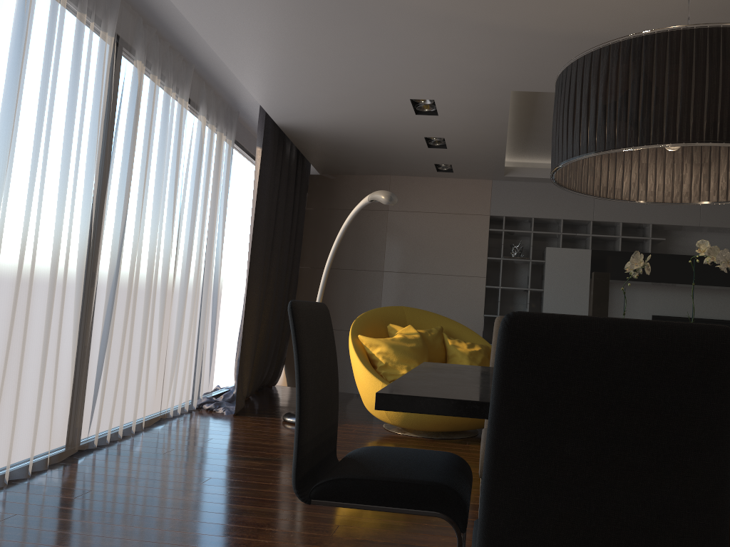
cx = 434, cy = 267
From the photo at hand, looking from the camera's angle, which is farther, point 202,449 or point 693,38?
point 202,449

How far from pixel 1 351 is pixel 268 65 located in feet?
7.55

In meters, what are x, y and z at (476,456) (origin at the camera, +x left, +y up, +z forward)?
(-0.29, -1.30, 4.31)

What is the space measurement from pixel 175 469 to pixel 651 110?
10.2ft

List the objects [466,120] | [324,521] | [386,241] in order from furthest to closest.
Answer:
[386,241] → [466,120] → [324,521]

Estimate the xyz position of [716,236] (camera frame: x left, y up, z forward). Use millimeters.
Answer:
(-3218, 356, 7153)

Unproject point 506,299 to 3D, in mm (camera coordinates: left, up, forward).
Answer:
(-843, -375, 7290)

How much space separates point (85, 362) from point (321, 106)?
2478 mm

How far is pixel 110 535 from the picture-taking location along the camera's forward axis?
8.08 ft

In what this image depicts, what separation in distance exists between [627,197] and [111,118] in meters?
3.03

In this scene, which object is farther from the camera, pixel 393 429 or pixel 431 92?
pixel 393 429

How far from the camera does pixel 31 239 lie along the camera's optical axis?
119 inches

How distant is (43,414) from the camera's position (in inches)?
127

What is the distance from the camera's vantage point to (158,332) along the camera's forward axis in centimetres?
448

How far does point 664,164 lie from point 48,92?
2.93 metres

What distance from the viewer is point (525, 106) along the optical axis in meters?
5.11

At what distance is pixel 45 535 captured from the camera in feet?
7.91

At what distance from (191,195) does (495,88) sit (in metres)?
2.50

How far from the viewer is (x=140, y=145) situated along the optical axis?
160 inches

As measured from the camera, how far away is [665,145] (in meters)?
1.57

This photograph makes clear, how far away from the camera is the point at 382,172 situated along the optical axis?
707 centimetres

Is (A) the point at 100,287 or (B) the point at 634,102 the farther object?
(A) the point at 100,287

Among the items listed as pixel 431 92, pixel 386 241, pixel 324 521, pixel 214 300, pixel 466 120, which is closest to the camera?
pixel 324 521
